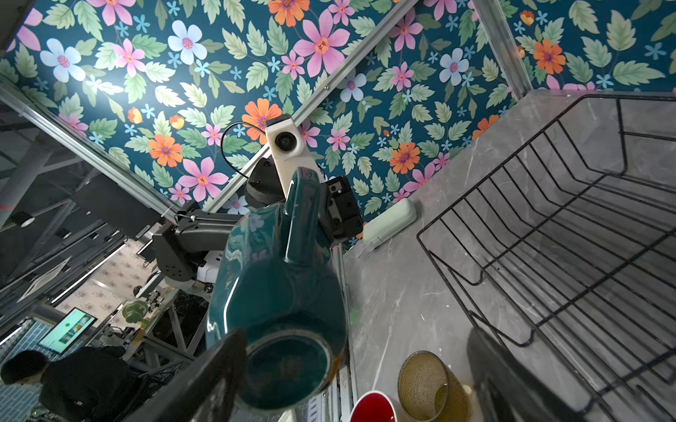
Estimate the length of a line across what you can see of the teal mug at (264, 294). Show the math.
True size ≈ 6.4 cm
Opposite edges: (209, 306), (337, 279)
Size in the image = √((337 - 209)² + (306 - 279)²) = 131 px
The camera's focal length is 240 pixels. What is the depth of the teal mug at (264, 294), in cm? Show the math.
Distance from the camera = focal length × true size / size in the image = 240 × 6.4 / 131 = 11.7 cm
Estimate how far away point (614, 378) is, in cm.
25.0
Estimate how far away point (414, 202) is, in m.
0.706
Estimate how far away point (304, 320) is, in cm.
10.9
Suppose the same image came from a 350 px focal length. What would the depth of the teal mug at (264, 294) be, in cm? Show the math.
Distance from the camera = focal length × true size / size in the image = 350 × 6.4 / 131 = 17.1 cm
